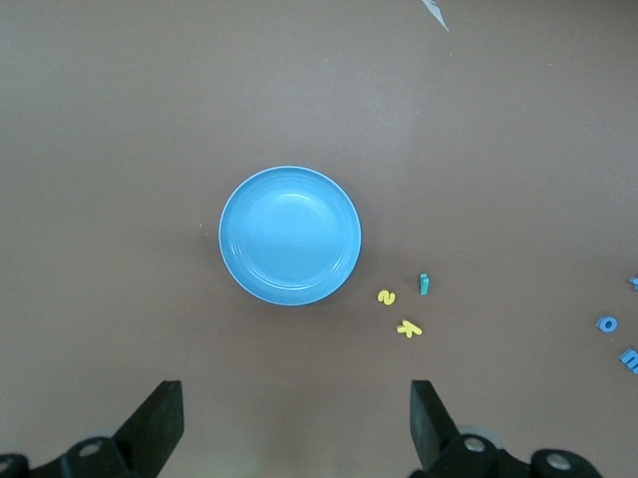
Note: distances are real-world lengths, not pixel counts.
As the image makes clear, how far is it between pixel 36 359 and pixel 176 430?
621 millimetres

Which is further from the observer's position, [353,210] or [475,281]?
[475,281]

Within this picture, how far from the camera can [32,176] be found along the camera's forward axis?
0.553 meters

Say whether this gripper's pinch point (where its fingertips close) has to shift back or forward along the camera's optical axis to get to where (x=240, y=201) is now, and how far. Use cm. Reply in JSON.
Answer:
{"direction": "forward", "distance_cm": 37.6}

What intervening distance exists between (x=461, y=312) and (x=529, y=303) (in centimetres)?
10.5

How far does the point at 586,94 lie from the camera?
0.528 m

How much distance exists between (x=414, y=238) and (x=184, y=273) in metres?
0.344

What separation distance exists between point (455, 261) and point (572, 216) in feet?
0.595

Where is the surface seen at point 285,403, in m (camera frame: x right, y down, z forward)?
(-0.059, 0.258, 0.619)

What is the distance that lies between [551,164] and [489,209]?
10.5cm

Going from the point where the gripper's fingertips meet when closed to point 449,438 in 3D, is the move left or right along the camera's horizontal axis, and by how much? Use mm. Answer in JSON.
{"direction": "right", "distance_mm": 48}

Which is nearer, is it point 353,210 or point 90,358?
point 353,210

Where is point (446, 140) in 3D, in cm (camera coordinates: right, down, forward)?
(17.4, -14.4, 54.1)

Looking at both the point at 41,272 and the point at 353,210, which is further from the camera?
the point at 41,272

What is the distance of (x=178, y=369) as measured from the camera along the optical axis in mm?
608

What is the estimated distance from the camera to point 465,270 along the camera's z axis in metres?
0.575

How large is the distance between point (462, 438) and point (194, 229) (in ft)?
1.693

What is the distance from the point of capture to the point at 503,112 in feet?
1.748

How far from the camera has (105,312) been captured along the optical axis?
591 mm

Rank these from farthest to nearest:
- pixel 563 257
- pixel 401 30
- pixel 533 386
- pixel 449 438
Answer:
1. pixel 533 386
2. pixel 563 257
3. pixel 401 30
4. pixel 449 438

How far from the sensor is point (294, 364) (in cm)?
60.5

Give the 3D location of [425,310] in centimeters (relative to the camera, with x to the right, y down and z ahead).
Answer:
(15.7, 10.2, 58.7)

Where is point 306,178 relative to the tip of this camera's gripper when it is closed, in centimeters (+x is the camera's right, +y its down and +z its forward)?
(-1.1, -15.2, 37.3)

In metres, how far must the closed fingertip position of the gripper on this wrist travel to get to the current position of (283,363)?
0.461

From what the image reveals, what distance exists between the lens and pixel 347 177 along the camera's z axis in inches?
21.67

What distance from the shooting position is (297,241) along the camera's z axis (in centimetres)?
56.1

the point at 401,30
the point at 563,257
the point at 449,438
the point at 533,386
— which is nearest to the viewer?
the point at 449,438
